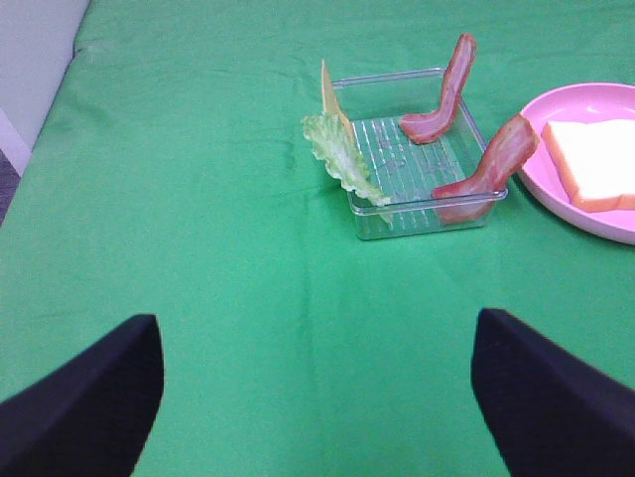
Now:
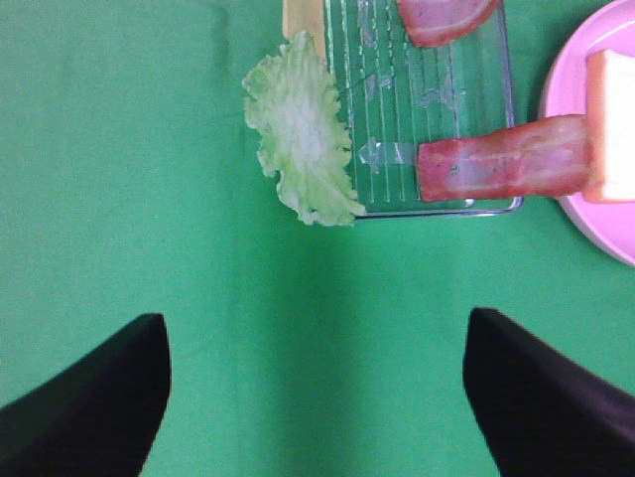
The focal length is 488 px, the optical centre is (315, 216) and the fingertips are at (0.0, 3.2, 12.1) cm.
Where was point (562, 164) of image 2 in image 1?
[517, 145]
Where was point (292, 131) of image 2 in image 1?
[334, 154]
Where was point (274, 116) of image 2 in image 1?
[322, 141]
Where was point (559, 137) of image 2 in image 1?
[510, 132]
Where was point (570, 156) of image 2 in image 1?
[520, 138]
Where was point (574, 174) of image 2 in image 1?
[526, 145]
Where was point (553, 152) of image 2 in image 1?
[510, 143]
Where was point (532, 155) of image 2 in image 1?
[500, 153]
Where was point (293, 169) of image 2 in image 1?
[336, 165]
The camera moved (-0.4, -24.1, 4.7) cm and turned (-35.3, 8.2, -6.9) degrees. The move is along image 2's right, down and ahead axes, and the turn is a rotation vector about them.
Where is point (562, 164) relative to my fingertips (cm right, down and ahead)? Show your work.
Match in image 1: (517, 145)
Lens distortion: small
Corrected for the turn = (517, 145) rotated by (35.3, -8.2, 6.9) degrees = (519, -197)
Parallax in y = -197 - 164 = -361 px
Pixels from centre = -197 - 216 = -413 px
Depth = (focal length * move down - pixels from centre * move ahead) / parallax = (488 * (-24.1) - (-413) * 4.7) / (-361) = (-11760.8 - (-1941.1)) / (-361) = -9819.7 / (-361) = 27.2 cm
Right of the camera: about 13.6 cm
Down from the camera: about -2.9 cm
From the fingertips = (right, down, depth) - fingertips = (13.6, -2.9, 27.2) - (0.0, 3.2, 12.1) = (13.6, -6.1, 15.1) cm
Between the fingers? no
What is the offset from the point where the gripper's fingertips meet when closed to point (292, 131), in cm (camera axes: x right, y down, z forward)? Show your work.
Match in image 1: (334, 154)
Lens distortion: small
Corrected for the turn = (334, 154) rotated by (35.3, -8.2, 6.9) degrees = (289, -233)
Parallax in y = -233 - 131 = -364 px
Pixels from centre = -233 - 216 = -449 px
Depth = (focal length * move down - pixels from centre * move ahead) / parallax = (488 * (-24.1) - (-449) * 4.7) / (-364) = (-11760.8 - (-2110.3)) / (-364) = -9650.5 / (-364) = 26.5 cm
Right of the camera = (x - centre x) * depth / focal length = (292 - 315) * 26.5 / 488 = -1.2 cm
Down from the camera = (y - centre y) * depth / focal length = (131 - 216) * 26.5 / 488 = -4.6 cm
From the fingertips = (right, down, depth) - fingertips = (-1.2, -4.6, 26.5) - (0.0, 3.2, 12.1) = (-1.2, -7.8, 14.4) cm
Between the fingers? no
